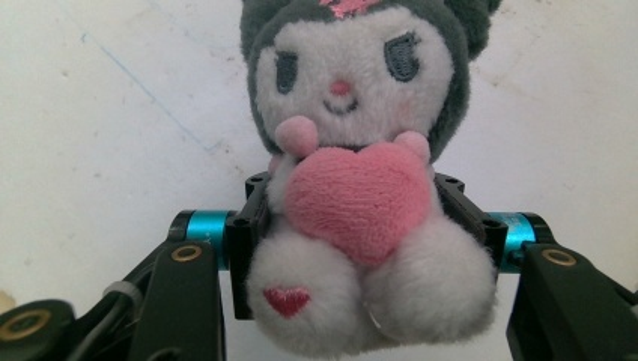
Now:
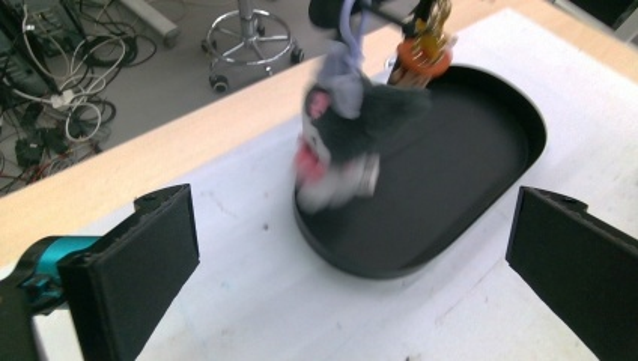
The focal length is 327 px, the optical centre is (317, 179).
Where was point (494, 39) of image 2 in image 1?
out of view
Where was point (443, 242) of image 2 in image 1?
out of view
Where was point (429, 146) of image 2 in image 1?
out of view
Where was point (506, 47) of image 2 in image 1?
out of view
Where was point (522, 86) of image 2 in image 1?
out of view
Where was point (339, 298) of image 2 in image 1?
out of view
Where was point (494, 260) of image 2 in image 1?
out of view
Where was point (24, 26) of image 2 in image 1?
out of view
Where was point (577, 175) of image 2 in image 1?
out of view
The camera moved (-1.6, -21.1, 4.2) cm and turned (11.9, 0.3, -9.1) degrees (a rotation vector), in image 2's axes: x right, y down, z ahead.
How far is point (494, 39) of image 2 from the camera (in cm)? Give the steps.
In image 1: out of view, so can't triangulate
Depth by eye ≈ 48.1 cm
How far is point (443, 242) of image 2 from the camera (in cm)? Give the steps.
In image 1: out of view, so can't triangulate
Depth by eye ≈ 29.0 cm
